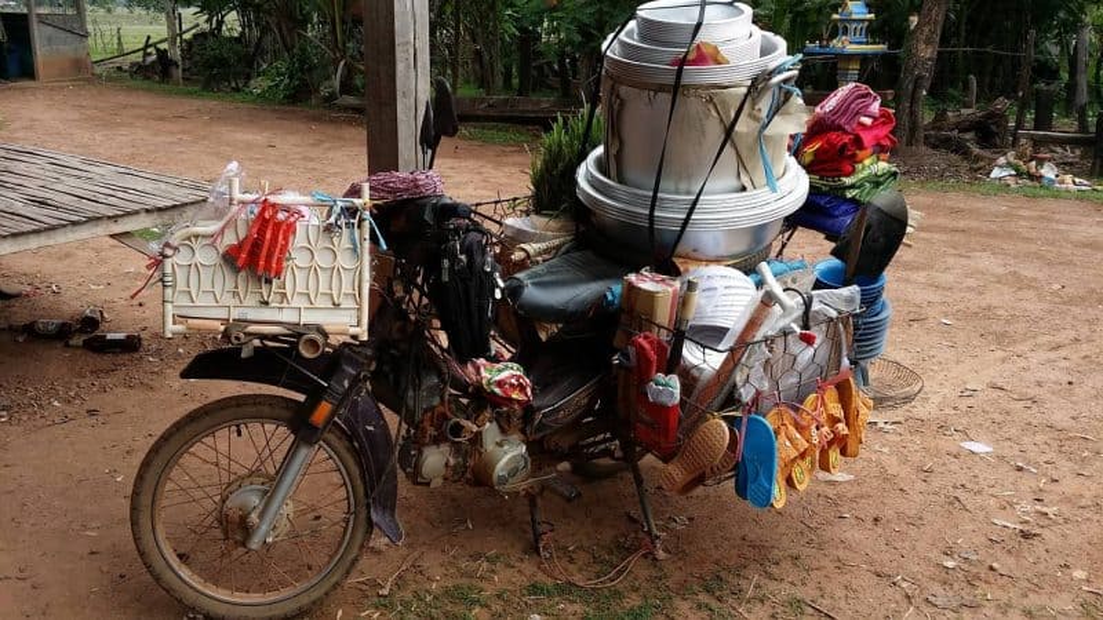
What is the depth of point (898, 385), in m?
4.625
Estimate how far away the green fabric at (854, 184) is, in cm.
377.3
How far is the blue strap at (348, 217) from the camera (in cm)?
263.7
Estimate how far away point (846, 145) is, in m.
3.779
